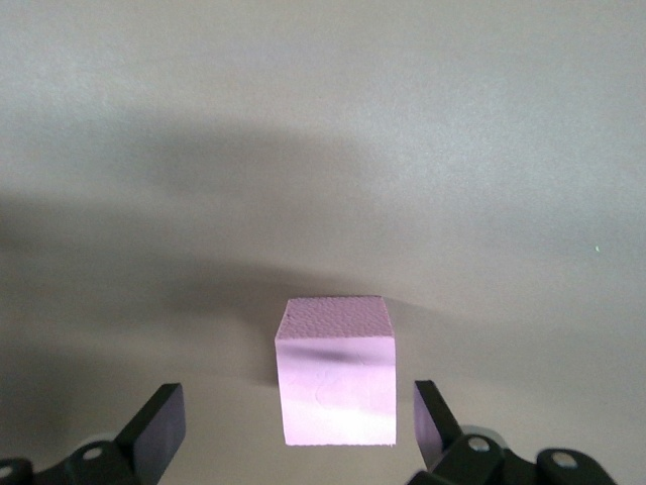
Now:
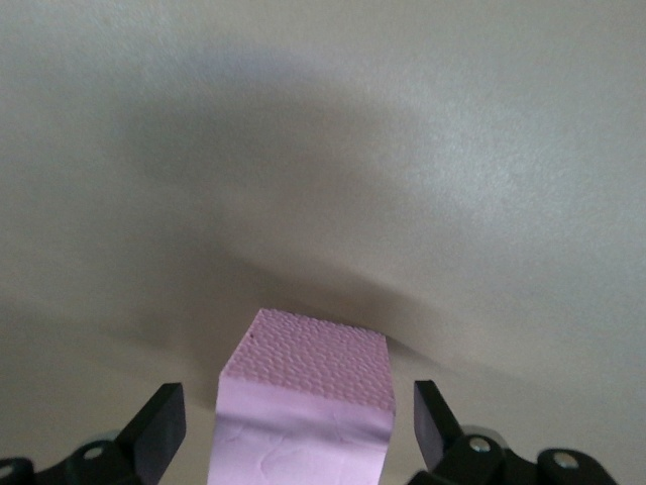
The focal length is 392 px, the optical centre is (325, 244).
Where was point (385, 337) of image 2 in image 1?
[382, 298]
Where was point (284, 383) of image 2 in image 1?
[317, 335]
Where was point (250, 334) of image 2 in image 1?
[287, 315]
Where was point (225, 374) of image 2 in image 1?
[278, 338]
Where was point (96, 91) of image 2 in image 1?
[140, 173]
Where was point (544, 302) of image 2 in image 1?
[489, 245]
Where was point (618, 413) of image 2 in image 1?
[565, 313]
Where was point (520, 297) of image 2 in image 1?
[471, 246]
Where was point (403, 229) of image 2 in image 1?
[375, 218]
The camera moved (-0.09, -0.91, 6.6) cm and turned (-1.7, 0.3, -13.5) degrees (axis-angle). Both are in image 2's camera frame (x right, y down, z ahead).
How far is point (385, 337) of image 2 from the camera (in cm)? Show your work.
In image 1: (382, 298)
Lens distortion: small
Without the rotation = (382, 298) rotated by (1.7, -0.3, 13.5) degrees = (367, 298)
Shift in y = 298 − 337 = -39 px
Pixels from centre = 298 − 244 = 54 px
Depth = (focal length × move down − pixels from centre × move ahead) ÷ shift = (392 × (-0.91) − 54 × 6.6) ÷ (-39) = (-356.72 − 356.4) ÷ (-39) = -713.12 ÷ (-39) = 18.3 cm
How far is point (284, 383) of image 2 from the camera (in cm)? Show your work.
In image 1: (317, 335)
Lens distortion: small
Without the rotation = (317, 335) rotated by (1.7, -0.3, 13.5) degrees = (295, 318)
Shift in y = 318 − 383 = -65 px
Pixels from centre = 318 − 244 = 74 px
Depth = (focal length × move down − pixels from centre × move ahead) ÷ shift = (392 × (-0.91) − 74 × 6.6) ÷ (-65) = (-356.72 − 488.4) ÷ (-65) = -845.12 ÷ (-65) = 13.0 cm
